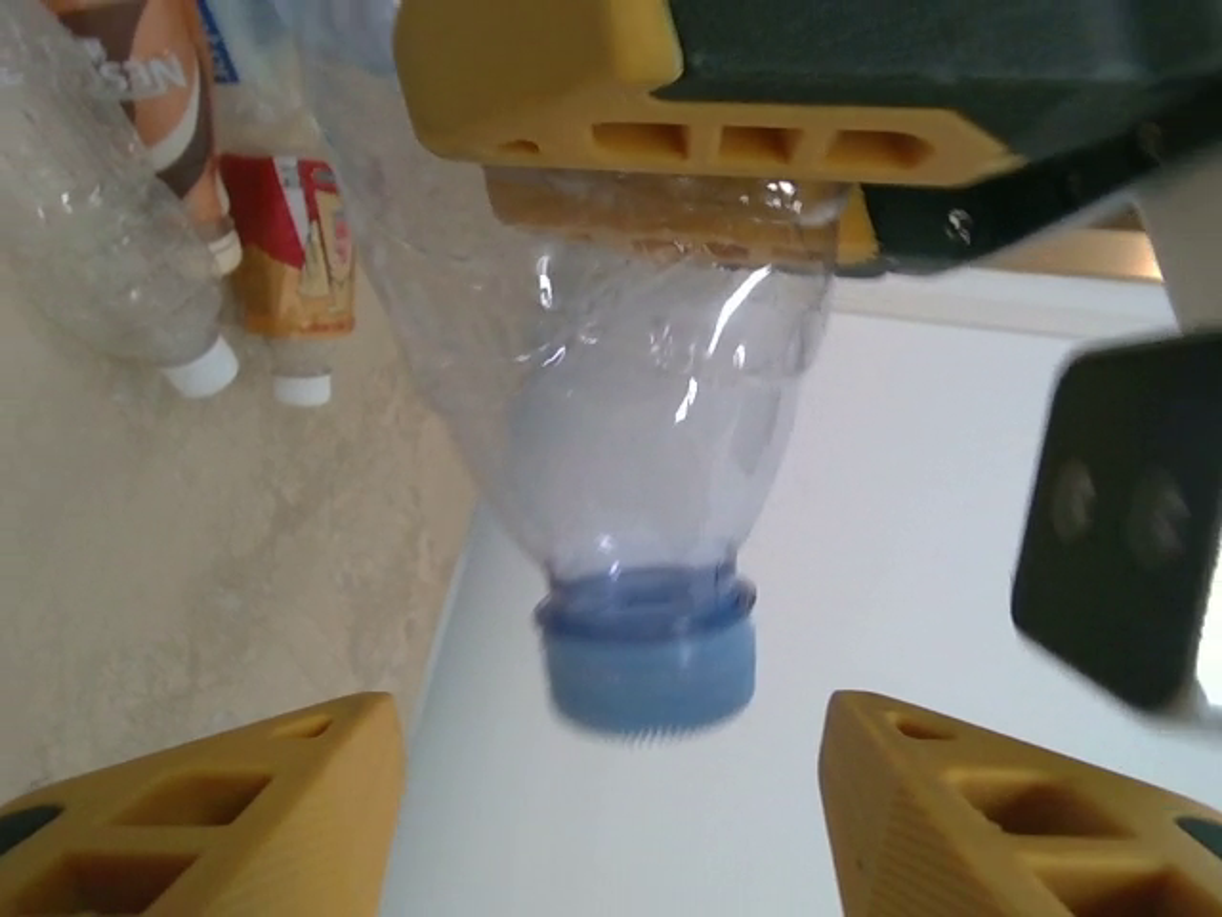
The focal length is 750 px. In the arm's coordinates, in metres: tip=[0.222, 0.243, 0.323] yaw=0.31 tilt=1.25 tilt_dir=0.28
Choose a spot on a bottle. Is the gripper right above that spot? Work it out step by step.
Bottle: pixel (107, 253)
Spot straight below the gripper: left of the picture
Gap right in the picture ≈ 0.150 m
Gap up in the picture ≈ 0.006 m
Picture right, in the arm's axes = (cos(yaw), sin(yaw)) = (cos(0.31), sin(0.31)) = (0.952, 0.305)
Picture up, in the arm's axes = (-sin(yaw), cos(yaw)) = (-0.305, 0.952)
Move = gap right × picture right + gap up × picture up = 0.150 × (0.952, 0.305) + 0.006 × (-0.305, 0.952) = (0.141, 0.051) m
New position = tip + move = (0.222, 0.243) + (0.141, 0.051) = (0.363, 0.294) m
Distance to move = √(0.141² + 0.051²) = 0.150 m
Lined up (within 0.02 m)? 0.150 ≥ 0.02, so no
